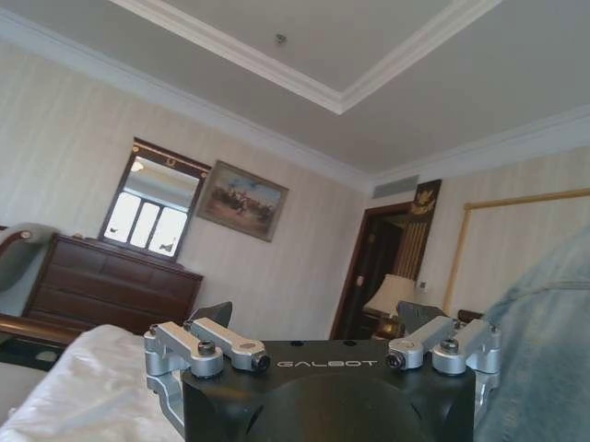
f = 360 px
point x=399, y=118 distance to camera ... 111.9 in.
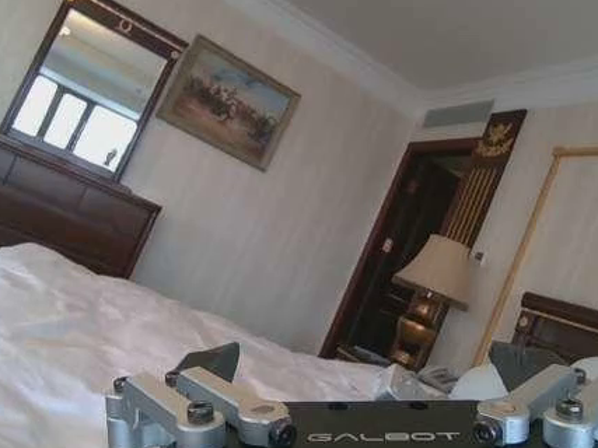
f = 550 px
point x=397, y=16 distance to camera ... 130.4 in.
